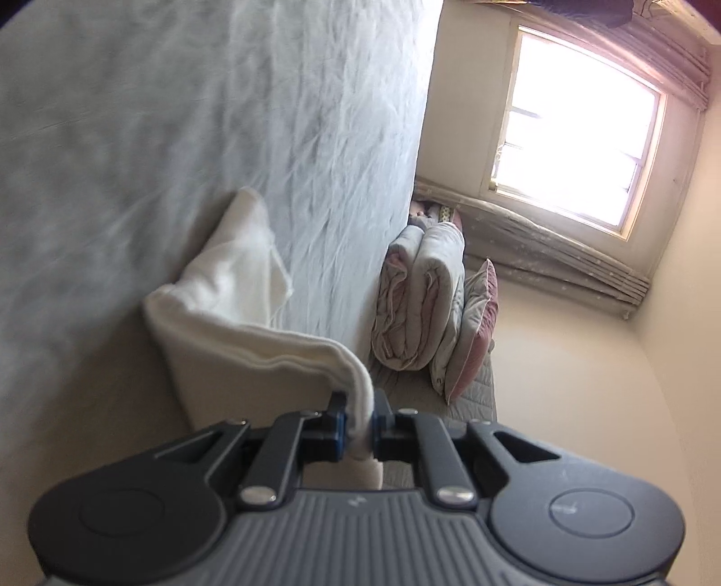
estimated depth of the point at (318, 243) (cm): 45
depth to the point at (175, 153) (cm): 15
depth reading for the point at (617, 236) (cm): 207
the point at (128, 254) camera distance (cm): 14
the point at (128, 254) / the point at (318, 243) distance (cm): 32
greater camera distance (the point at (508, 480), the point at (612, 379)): point at (612, 379)
